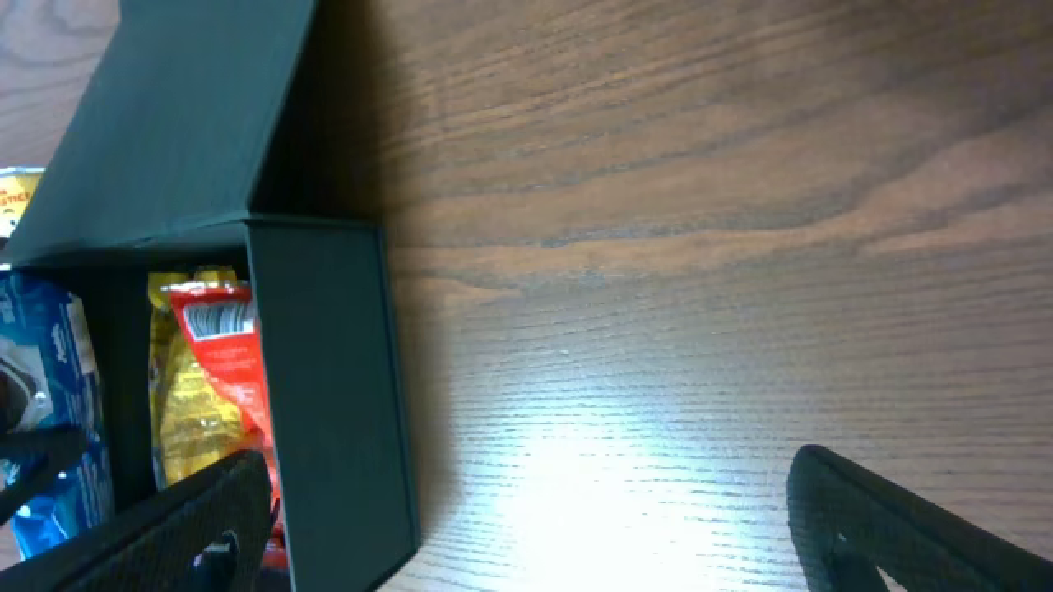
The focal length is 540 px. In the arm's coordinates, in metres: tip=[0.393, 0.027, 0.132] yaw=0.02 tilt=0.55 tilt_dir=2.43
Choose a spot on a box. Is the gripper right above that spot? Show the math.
Box: at (152, 198)
Spot straight below the gripper: (664, 355)
Gap right in the picture ≈ -0.222 m
Gap up in the picture ≈ 0.067 m
Picture right, in the arm's axes = (cos(yaw), sin(yaw)) = (cos(0.02), sin(0.02)) = (1.000, 0.020)
Picture up, in the arm's axes = (-sin(yaw), cos(yaw)) = (-0.020, 1.000)
Move = gap right × picture right + gap up × picture up = -0.222 × (1.000, 0.020) + 0.067 × (-0.020, 1.000) = (-0.223, 0.063) m
Goal = tip + move = (0.393, 0.027) + (-0.223, 0.063) = (0.170, 0.090) m
Distance to move = √((-0.223)² + 0.063²) = 0.232 m
Lined up (within 0.02 m)? 0.232 ≥ 0.02, so no
